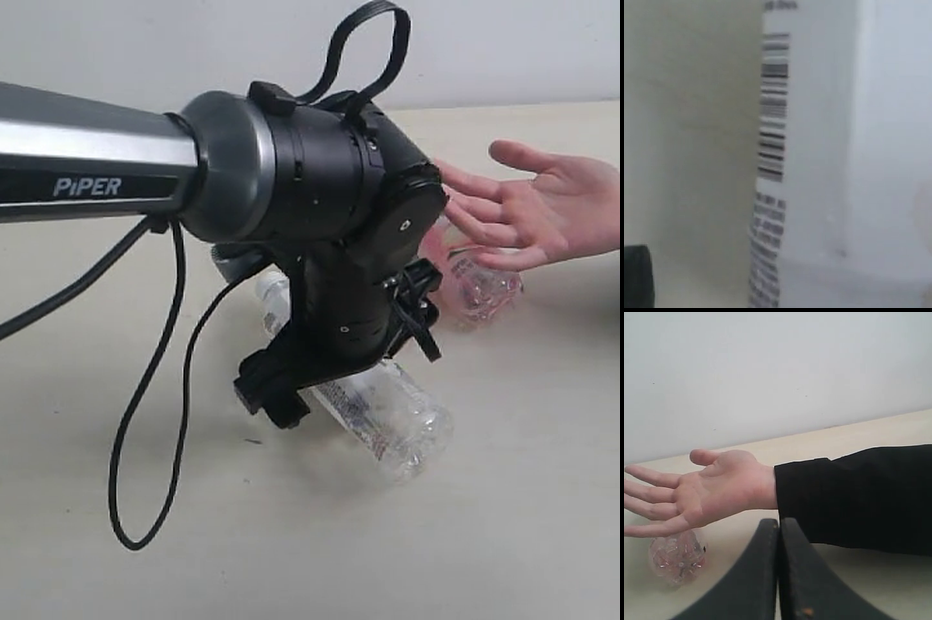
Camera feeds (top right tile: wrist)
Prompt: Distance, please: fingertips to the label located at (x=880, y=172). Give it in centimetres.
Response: 4.7

